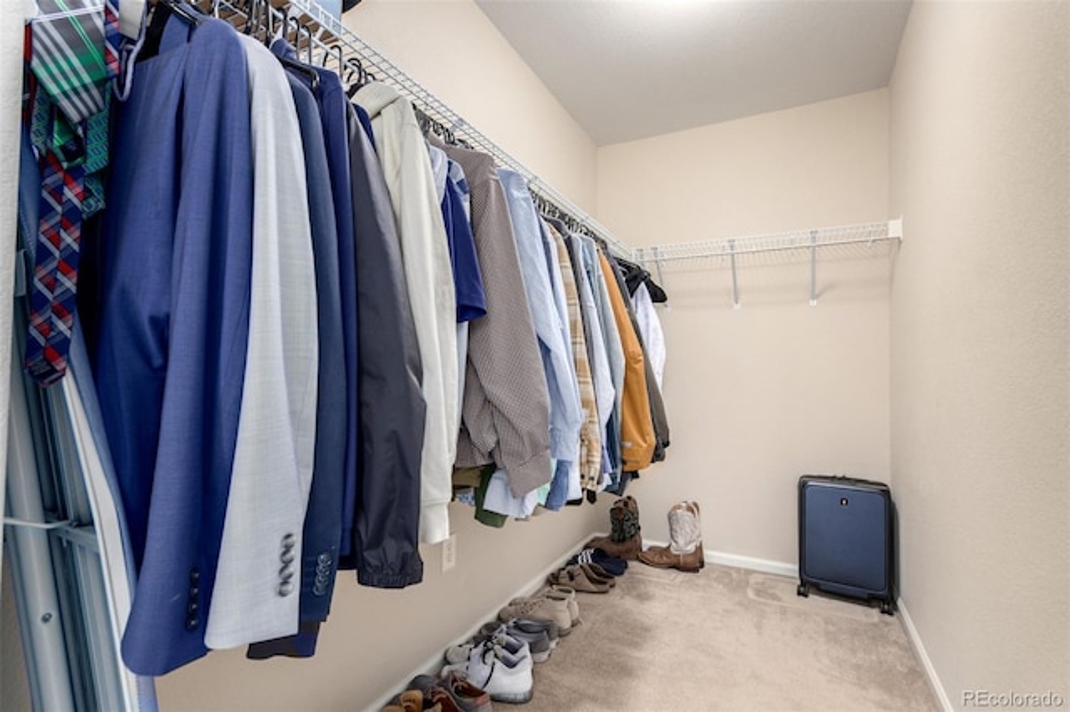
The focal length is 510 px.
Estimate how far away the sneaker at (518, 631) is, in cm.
180.5
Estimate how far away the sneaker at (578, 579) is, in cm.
242.2
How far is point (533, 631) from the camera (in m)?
1.896
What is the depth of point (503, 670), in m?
1.586
